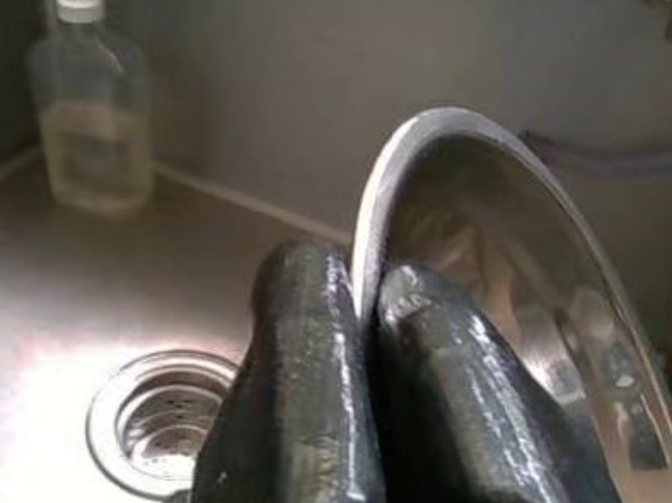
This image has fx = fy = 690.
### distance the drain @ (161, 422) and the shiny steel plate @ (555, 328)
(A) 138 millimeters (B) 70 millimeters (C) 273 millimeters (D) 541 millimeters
(C) 273 millimeters

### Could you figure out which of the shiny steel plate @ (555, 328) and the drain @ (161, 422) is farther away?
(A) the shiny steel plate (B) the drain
(B) the drain

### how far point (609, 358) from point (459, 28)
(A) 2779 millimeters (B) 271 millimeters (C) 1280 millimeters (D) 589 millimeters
(B) 271 millimeters

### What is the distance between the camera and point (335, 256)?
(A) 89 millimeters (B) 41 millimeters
(A) 89 millimeters

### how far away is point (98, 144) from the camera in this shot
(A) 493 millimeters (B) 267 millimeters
(A) 493 millimeters

